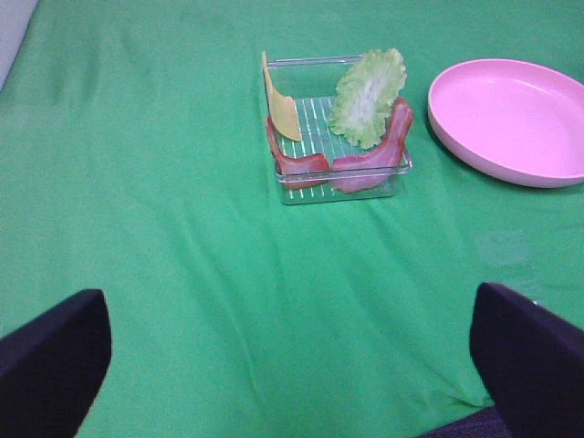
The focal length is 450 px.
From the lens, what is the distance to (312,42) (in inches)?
25.92

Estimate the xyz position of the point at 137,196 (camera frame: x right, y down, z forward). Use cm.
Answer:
(-15.8, -0.2, 46.6)

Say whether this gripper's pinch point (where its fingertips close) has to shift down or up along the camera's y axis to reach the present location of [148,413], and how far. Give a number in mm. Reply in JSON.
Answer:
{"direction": "down", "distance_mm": 127}

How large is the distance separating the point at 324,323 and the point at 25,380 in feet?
1.04

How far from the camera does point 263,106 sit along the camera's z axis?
565mm

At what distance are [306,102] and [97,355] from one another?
48.9cm

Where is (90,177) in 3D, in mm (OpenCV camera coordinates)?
(-212, -22, 482)

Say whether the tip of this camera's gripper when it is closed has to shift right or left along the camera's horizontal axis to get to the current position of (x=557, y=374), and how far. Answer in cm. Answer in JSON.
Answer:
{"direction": "right", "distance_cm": 5.2}

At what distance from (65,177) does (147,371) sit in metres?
0.24

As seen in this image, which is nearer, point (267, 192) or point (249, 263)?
point (249, 263)

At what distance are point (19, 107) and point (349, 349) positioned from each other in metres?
0.48

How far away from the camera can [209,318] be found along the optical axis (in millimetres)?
383

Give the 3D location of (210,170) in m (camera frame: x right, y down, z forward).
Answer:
(-0.088, -0.031, 0.493)

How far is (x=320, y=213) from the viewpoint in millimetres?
458

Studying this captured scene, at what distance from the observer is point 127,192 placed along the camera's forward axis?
1.540ft

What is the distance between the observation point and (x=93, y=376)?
0.363ft

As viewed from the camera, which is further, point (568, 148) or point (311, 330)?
point (568, 148)

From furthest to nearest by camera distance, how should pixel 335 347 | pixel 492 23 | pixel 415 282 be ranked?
pixel 492 23
pixel 415 282
pixel 335 347

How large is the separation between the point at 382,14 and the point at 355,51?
0.12 m

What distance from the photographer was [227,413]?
33.6 centimetres

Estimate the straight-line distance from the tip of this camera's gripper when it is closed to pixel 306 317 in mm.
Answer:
273

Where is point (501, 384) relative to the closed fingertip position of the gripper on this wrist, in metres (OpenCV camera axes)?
(0.050, 0.012, -0.013)

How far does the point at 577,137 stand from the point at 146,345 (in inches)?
19.98

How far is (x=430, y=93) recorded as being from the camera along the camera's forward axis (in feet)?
1.76

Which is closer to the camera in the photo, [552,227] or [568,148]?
[552,227]

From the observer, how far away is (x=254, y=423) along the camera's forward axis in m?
0.33

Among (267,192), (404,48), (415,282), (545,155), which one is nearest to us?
(415,282)
